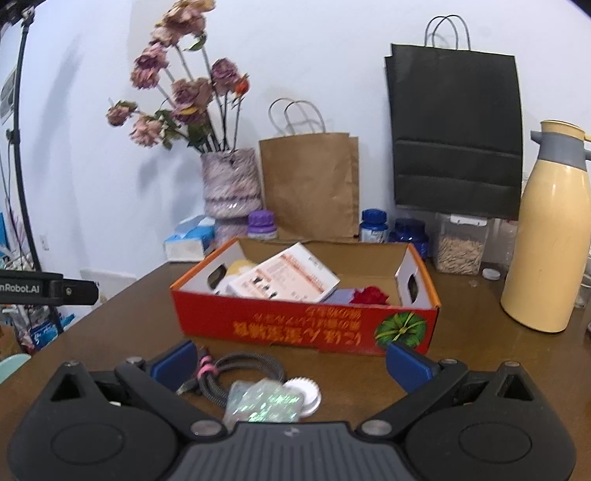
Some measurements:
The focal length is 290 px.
- For this image, determine the depth of the point at 339,107. Use centimeters.
- 60.5 centimetres
- I'm checking: the point at 434,248 further than 34 centimetres from the camera? Write 1 for yes and 0 for no.
- 1
- From where the camera stands, is the point at 74,97 or the point at 153,67 closer?
- the point at 153,67
